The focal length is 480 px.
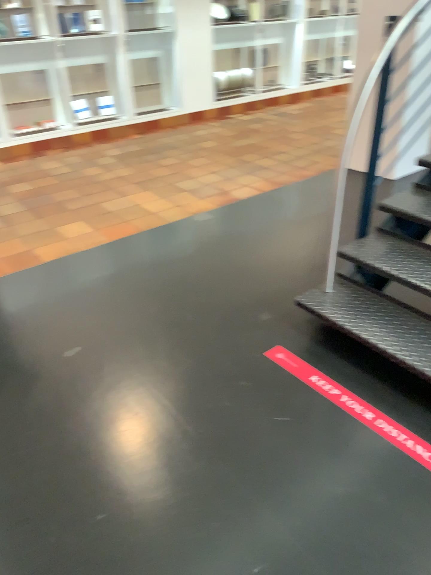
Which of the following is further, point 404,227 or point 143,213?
point 143,213

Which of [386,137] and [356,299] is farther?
[386,137]

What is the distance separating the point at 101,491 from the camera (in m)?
1.64

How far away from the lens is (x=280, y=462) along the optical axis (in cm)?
173

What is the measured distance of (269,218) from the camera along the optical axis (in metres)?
3.70

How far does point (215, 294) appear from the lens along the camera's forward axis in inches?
109

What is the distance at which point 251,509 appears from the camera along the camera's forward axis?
1.57 metres

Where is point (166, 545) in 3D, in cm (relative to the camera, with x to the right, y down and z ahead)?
(-15, 82, 148)

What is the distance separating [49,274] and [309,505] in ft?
7.03

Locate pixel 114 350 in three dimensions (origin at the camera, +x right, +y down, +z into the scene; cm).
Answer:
(-49, 34, 233)

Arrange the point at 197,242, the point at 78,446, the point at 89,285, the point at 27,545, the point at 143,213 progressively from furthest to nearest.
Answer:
the point at 143,213 > the point at 197,242 > the point at 89,285 > the point at 78,446 > the point at 27,545

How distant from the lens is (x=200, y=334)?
2420mm

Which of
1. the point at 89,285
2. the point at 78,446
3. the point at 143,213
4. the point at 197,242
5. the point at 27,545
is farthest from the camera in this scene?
the point at 143,213

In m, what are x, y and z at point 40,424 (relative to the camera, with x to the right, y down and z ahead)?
(-0.70, 0.58, 1.92)

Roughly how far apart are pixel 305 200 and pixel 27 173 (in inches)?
114

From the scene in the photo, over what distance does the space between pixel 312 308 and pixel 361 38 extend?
2.93 m

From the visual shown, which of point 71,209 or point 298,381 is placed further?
point 71,209

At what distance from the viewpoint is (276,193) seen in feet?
13.7

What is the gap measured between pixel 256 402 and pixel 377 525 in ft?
2.15

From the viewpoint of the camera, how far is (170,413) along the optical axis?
6.42 feet

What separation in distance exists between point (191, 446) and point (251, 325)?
0.83m

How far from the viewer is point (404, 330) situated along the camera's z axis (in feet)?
6.95

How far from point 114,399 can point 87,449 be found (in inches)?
10.6
